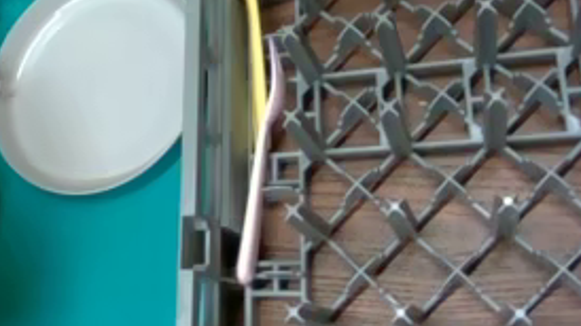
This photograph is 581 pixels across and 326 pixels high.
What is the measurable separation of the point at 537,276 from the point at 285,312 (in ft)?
0.48

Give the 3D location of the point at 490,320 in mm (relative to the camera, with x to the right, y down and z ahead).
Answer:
(110, 89, 417)

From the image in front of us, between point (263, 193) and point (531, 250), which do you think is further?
point (263, 193)

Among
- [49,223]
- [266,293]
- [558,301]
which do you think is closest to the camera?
[558,301]

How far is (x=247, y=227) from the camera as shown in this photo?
430 mm

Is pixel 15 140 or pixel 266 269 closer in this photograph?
pixel 266 269

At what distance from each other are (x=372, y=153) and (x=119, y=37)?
0.22 meters

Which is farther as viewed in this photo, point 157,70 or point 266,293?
point 157,70

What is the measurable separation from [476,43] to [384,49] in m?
0.06

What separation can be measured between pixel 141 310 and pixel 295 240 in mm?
120

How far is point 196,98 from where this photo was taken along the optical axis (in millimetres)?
393

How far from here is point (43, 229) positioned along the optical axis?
50.7 centimetres

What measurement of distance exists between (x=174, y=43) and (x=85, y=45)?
8.0 centimetres

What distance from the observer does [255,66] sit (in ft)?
1.50

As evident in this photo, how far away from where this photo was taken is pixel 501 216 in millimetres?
398

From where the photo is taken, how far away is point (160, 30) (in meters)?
0.52

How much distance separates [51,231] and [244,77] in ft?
0.63

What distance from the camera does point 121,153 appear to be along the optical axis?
1.654ft

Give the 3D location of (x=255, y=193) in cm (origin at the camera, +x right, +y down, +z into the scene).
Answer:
(-2.3, 1.9, 43.6)

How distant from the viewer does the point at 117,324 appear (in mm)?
474

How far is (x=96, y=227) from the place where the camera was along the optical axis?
49.6cm

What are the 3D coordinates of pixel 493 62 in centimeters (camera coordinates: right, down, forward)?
(12.0, -6.2, 44.2)

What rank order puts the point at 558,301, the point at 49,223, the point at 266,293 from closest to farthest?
1. the point at 558,301
2. the point at 266,293
3. the point at 49,223
